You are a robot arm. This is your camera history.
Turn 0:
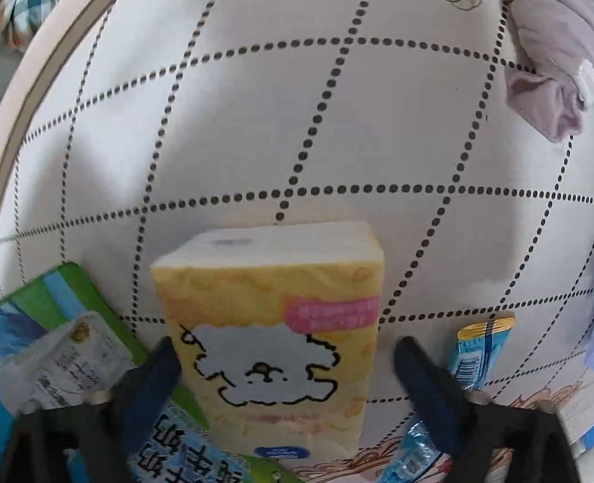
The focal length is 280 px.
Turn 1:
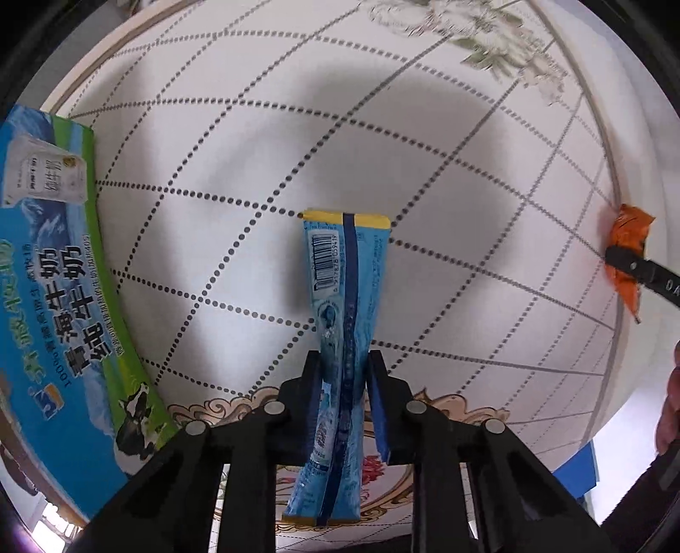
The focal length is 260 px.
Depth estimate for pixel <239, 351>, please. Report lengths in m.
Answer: 0.120
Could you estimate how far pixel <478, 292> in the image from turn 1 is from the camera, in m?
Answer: 0.121
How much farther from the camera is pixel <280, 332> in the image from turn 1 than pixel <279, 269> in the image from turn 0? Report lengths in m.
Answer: 0.043
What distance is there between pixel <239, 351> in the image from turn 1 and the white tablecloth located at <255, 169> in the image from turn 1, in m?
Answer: 0.085
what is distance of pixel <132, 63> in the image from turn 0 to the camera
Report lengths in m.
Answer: 0.094
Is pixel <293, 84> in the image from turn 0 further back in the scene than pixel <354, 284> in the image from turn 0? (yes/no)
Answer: Yes.
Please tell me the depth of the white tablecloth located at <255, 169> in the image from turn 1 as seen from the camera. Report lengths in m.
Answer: 0.099
